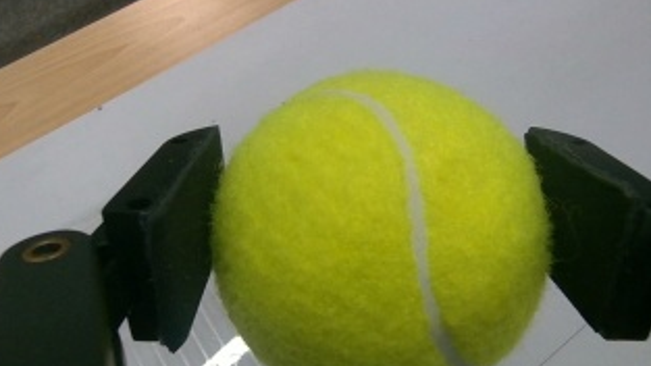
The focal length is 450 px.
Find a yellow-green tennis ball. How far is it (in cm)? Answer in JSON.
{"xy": [381, 240], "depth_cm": 7.7}
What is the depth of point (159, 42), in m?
0.360
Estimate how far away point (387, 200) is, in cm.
7.8
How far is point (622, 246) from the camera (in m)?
0.078
